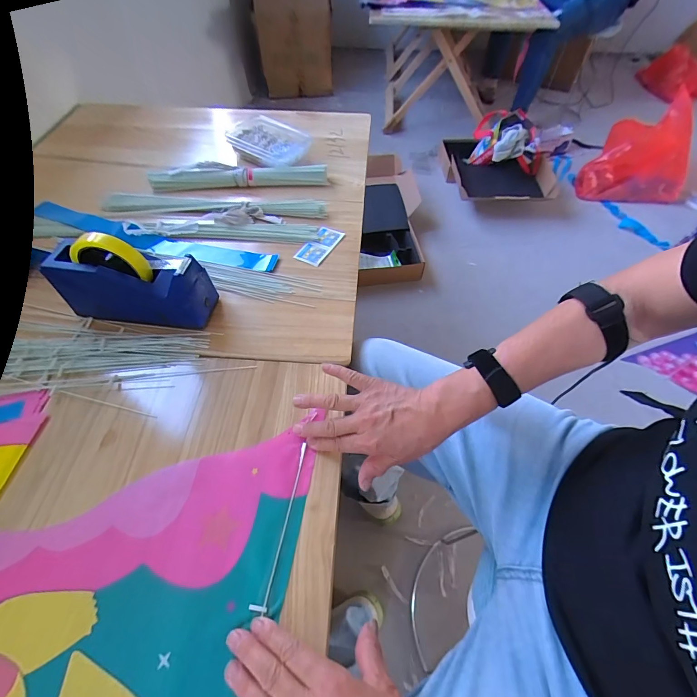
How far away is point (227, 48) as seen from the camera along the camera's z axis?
1.58 m

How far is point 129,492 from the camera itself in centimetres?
40.6

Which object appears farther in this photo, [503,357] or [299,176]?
[299,176]

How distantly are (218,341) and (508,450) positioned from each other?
411 mm

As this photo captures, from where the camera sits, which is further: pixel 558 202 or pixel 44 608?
pixel 558 202

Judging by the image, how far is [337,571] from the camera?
31.16 inches

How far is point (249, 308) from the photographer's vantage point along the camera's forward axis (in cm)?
56.2

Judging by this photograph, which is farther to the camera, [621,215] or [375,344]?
[621,215]

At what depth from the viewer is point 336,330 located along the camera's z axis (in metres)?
0.54

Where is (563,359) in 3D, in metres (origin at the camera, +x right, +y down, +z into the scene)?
(0.202, 0.010, 0.338)

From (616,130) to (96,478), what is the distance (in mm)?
1963

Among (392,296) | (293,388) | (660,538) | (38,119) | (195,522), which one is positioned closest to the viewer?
(660,538)

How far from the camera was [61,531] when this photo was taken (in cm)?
38.1

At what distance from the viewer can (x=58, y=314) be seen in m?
0.55

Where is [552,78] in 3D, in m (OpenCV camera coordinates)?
(1.062, -1.410, 1.873)

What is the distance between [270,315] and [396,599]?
66.8 centimetres

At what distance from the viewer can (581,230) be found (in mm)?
1446

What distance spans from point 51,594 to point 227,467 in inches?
7.59

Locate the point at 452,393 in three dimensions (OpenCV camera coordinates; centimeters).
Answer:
(10.5, 4.6, 36.4)

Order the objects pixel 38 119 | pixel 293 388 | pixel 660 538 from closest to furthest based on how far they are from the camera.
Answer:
pixel 660 538, pixel 293 388, pixel 38 119

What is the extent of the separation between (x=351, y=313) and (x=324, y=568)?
1.104ft

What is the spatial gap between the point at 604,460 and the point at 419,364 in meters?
0.23

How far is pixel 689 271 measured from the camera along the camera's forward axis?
0.867 ft
